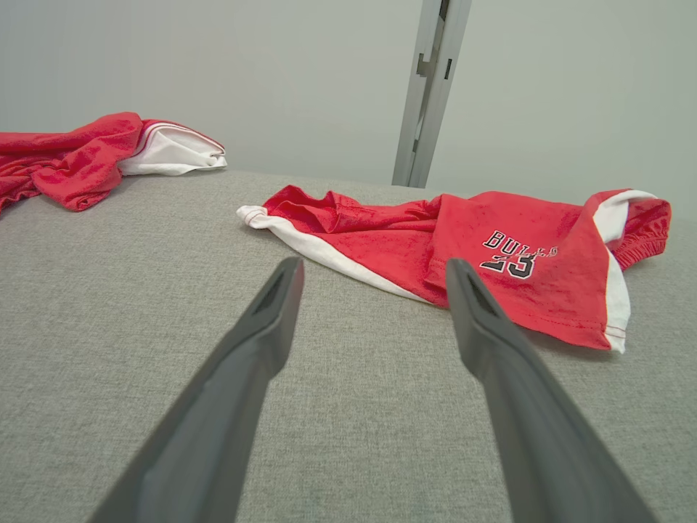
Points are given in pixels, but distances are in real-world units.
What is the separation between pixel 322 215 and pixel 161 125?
0.831 ft

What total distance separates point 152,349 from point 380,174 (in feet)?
1.999

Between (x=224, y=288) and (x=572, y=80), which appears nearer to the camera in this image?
(x=224, y=288)

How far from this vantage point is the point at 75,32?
1.860 feet

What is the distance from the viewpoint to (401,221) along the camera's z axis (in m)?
0.308

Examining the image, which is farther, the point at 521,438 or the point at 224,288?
the point at 224,288

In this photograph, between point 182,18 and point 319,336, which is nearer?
point 319,336

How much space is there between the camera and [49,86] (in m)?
0.612

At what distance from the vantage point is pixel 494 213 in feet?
0.976

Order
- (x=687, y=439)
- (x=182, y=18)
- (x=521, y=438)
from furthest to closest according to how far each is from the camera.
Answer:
(x=182, y=18)
(x=687, y=439)
(x=521, y=438)

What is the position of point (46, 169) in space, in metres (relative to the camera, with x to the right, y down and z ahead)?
(-0.300, -0.091, 0.351)

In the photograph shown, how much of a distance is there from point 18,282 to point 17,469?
142mm

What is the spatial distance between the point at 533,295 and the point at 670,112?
0.786 meters

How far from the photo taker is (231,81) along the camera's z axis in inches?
24.67

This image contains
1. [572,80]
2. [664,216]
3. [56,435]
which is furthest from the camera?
[572,80]

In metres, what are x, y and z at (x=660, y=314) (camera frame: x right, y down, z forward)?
(0.259, 0.045, 0.278)

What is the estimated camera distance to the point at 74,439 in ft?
0.563

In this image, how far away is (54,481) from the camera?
158 millimetres

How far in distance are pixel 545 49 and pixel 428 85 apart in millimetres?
220

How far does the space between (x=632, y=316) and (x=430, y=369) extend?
0.186 meters

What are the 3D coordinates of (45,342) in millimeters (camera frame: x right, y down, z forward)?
(-177, 48, 210)

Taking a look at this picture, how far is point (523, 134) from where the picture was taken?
70.3 cm

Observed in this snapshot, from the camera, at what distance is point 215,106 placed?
650mm
